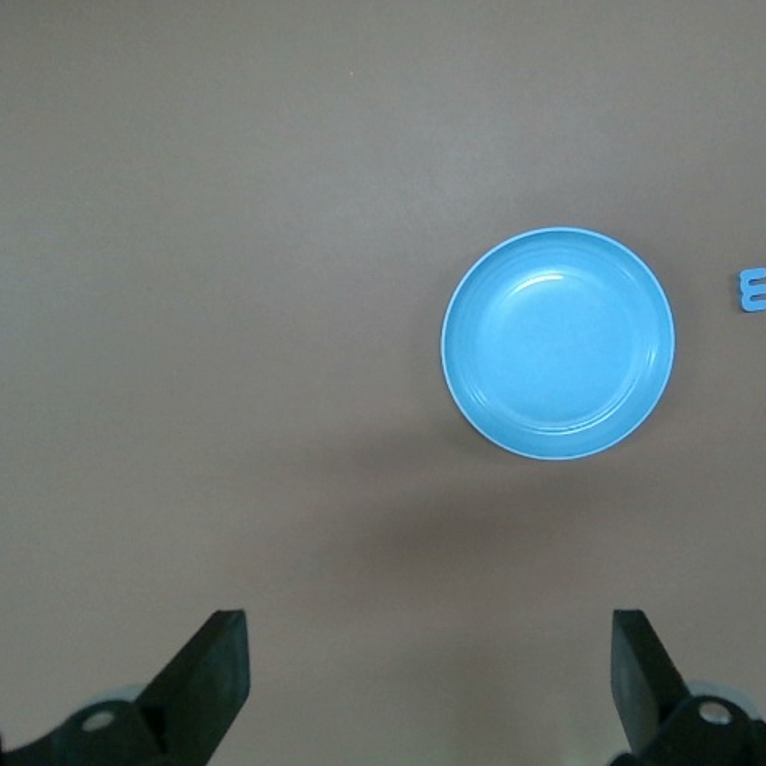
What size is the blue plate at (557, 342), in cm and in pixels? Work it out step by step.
Real span: about 19.7 cm
Edges: (441, 344), (675, 344)
Span in the image = 675 - 441 = 234 px
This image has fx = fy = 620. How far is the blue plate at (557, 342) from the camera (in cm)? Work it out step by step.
Distance = focal length * real span / span in the image = 620 * 19.7 / 234 = 52.2 cm
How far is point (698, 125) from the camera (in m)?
0.52
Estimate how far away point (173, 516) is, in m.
0.57
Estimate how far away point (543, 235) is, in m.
0.51
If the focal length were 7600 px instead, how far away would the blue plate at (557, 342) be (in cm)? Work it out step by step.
Distance = focal length * real span / span in the image = 7600 * 19.7 / 234 = 639.8 cm
